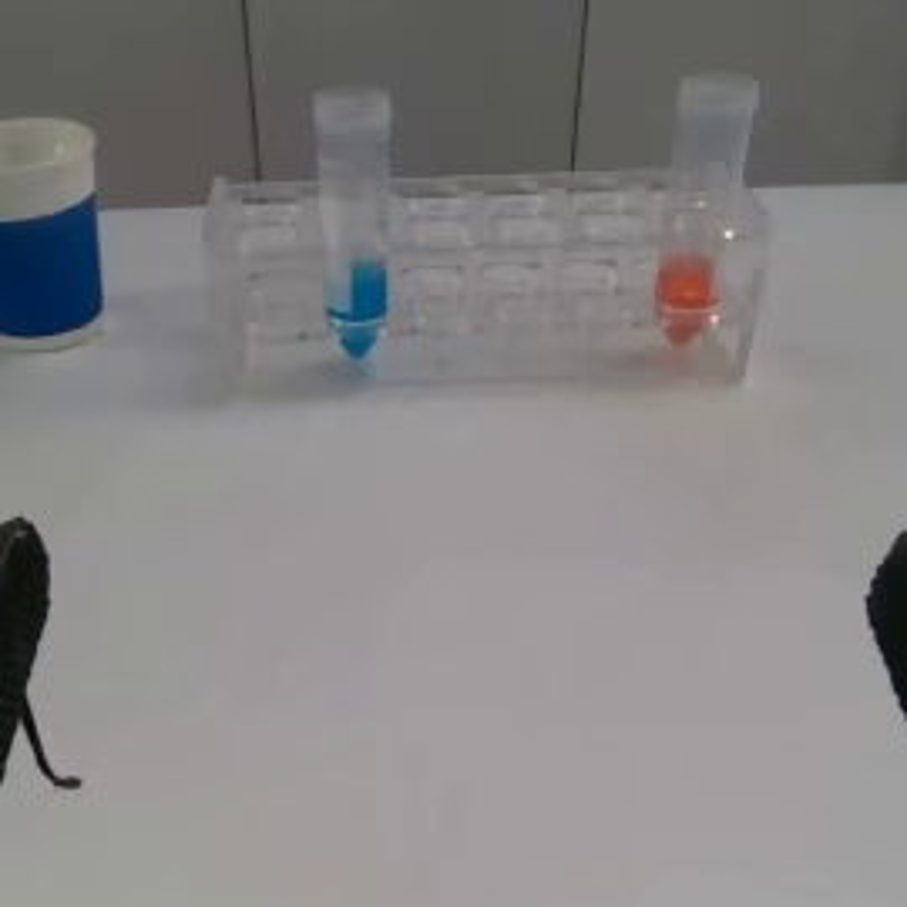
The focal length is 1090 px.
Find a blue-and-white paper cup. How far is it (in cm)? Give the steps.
Position in the image: (45, 287)
Endpoints: (6, 123), (21, 347)
Span in pixels = √((21 − 6)² + (347 − 123)²) = 225 px
Real span ≈ 10.6 cm
Distance from the camera = focal length × real span / span in pixels = 1090 × 10.6 / 225 = 51.4 cm
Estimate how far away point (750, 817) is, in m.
0.30
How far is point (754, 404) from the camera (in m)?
0.47
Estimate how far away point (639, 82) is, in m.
1.27
